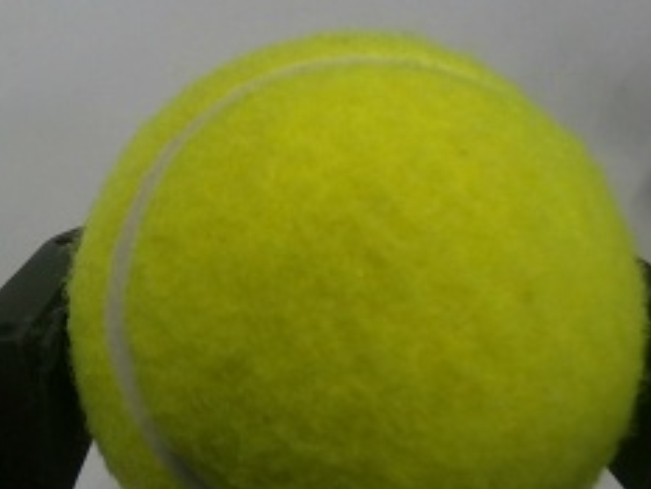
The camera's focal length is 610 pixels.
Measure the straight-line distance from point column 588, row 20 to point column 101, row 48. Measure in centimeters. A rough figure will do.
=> 26
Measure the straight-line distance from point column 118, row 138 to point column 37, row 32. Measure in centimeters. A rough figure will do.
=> 6
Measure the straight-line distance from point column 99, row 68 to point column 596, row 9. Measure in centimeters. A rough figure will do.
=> 28
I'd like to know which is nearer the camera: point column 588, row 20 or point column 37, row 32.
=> point column 37, row 32
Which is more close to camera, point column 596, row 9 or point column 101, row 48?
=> point column 101, row 48
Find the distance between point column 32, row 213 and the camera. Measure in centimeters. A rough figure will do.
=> 21
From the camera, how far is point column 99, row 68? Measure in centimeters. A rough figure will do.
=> 24
